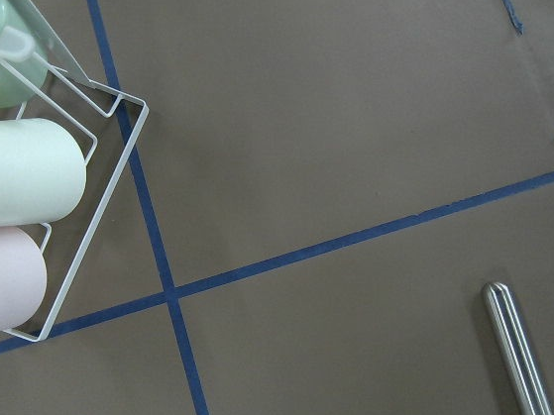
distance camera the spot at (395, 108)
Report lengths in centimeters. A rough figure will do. about 45 centimeters
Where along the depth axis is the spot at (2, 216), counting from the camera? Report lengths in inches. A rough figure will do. about 11 inches
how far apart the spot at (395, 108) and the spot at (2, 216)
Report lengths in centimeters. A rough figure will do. about 34 centimeters
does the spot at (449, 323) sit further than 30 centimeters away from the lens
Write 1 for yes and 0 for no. 1
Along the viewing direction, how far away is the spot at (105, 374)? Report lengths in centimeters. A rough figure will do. about 39 centimeters
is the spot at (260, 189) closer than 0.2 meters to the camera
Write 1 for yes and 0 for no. 0
